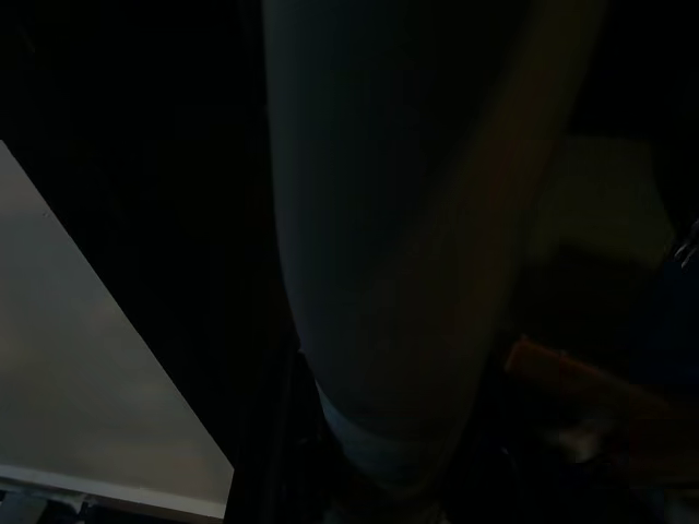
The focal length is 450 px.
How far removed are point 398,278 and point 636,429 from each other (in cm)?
98.9

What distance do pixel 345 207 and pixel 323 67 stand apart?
15 mm

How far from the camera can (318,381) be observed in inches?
2.48

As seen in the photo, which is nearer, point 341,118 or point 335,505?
point 341,118

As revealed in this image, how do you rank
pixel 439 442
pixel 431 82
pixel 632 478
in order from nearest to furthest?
1. pixel 431 82
2. pixel 439 442
3. pixel 632 478

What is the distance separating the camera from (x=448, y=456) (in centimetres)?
6.8

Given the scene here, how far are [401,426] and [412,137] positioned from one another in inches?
1.53

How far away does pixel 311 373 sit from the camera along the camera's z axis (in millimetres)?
65

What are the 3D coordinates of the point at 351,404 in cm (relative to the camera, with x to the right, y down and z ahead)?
(0.0, 2.0, 6.1)

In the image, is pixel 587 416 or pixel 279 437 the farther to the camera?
pixel 587 416

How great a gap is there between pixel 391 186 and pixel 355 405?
0.101ft

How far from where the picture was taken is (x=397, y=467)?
0.219 ft

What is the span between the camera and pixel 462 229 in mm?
51

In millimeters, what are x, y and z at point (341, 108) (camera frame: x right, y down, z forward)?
(-1, -16, 46)

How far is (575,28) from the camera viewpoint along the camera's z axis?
4.3 cm

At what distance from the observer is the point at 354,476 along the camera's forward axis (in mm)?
72

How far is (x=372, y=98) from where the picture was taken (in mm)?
45

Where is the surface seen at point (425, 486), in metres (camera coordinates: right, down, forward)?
(0.012, 0.037, 0.072)

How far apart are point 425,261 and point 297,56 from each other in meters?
0.027

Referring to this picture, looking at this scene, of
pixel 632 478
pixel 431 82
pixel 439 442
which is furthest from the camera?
pixel 632 478

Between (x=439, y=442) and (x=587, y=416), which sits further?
(x=587, y=416)

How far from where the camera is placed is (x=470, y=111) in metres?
0.045
